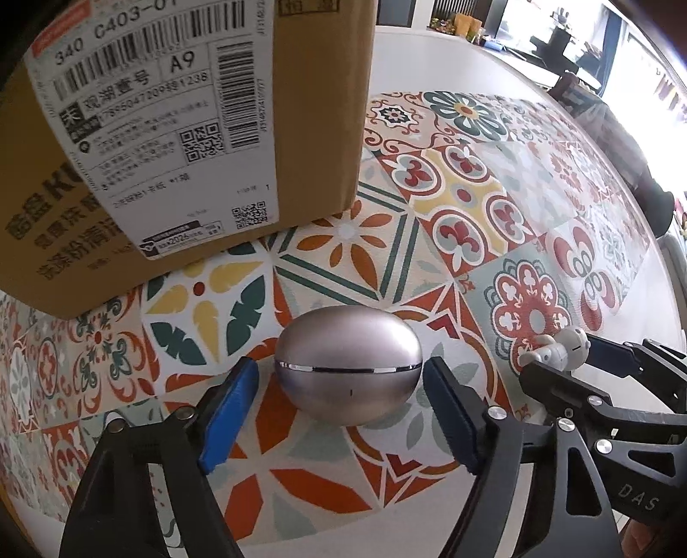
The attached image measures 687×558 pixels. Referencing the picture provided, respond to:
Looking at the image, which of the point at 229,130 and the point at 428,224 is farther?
the point at 428,224

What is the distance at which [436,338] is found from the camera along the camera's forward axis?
0.132 m

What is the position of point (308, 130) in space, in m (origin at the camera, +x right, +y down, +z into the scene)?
(-0.012, -0.060, 0.085)

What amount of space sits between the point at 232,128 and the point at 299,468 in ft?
0.487

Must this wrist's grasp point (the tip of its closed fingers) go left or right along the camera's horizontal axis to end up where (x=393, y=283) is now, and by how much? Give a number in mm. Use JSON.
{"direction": "right", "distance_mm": 29}

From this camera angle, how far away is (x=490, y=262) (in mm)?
148

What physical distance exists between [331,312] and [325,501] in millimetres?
98

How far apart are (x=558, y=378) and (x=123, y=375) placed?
236 millimetres

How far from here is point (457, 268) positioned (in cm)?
14.5

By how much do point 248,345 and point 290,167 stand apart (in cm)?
8.8

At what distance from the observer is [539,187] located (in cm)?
17.7

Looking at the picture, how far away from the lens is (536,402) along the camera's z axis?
0.390ft

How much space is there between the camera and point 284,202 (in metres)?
0.120

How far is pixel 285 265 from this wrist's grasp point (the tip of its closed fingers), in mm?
58

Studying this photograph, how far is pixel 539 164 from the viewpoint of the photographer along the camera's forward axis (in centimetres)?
19.0

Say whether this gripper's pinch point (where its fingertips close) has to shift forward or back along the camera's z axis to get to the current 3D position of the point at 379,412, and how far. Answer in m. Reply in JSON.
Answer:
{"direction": "back", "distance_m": 0.031}

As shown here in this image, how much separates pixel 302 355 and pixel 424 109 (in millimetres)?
243

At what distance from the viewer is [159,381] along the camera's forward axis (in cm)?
11.7

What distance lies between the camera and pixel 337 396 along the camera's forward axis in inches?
3.75

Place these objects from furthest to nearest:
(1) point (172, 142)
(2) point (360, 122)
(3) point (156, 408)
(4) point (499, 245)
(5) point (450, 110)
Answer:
(5) point (450, 110)
(4) point (499, 245)
(3) point (156, 408)
(2) point (360, 122)
(1) point (172, 142)

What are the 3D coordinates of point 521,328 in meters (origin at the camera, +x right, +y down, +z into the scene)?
(0.112, 0.023, 0.135)

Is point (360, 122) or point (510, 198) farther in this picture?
point (510, 198)

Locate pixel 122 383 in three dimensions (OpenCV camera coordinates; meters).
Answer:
(-0.135, 0.057, 0.114)

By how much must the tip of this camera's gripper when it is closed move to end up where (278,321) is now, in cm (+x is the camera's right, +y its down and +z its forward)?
(-3.1, -2.0, 0.1)

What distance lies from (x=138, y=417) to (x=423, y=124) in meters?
0.306

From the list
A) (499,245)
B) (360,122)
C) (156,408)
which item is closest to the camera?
(360,122)
